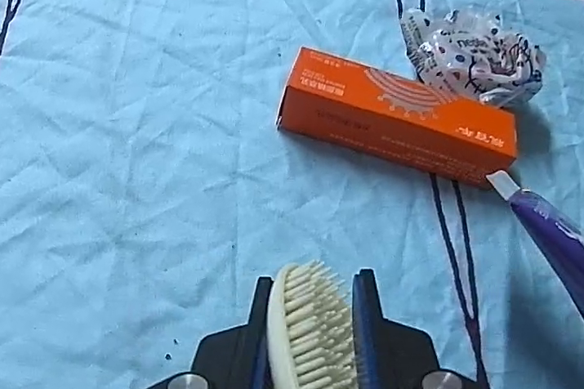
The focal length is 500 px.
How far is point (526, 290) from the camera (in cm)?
17.4
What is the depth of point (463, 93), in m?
0.206
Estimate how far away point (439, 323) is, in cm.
16.1
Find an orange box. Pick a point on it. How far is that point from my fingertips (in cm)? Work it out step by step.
Where the fingertips would meet: at (313, 298), depth ~ 13.1 cm
Orange box: at (345, 102), depth ~ 18.0 cm
Forward = object depth - fingertip depth = 18.0 - 13.1 = 4.9 cm
Right of the fingertips ~ 1.1 cm
Down from the fingertips ~ -5.8 cm
Distance = sqrt(forward**2 + right**2 + down**2) = sqrt(4.9**2 + 1.1**2 + (-5.8)**2) = 7.7 cm
